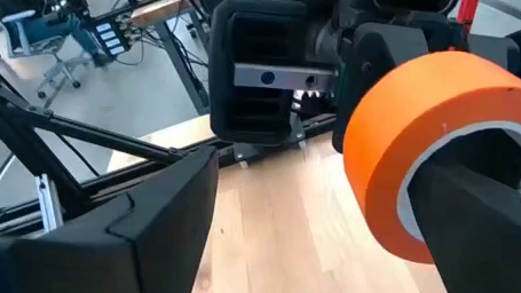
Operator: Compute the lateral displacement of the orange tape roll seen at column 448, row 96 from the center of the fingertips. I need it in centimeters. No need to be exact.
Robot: Roughly 3 cm right for the orange tape roll seen at column 448, row 96.
